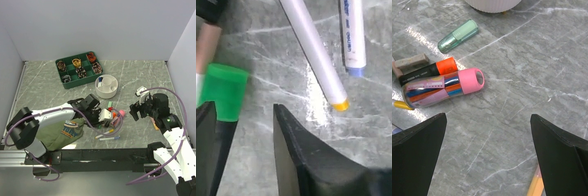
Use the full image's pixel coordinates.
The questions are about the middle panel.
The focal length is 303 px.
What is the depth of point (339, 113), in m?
0.206
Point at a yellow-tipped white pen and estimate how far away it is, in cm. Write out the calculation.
Pixel: (299, 18)
Endpoints: (290, 23), (309, 14)
Apparent size = √((309 - 290)² + (23 - 14)²) = 21 px
Real size ≈ 1.3 cm
Depth = focal length × real size / apparent size = 303 × 1.3 / 21 = 18.8 cm
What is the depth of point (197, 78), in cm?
19.0
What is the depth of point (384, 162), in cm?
21.6
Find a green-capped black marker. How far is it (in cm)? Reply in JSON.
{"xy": [224, 90], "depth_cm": 18.1}
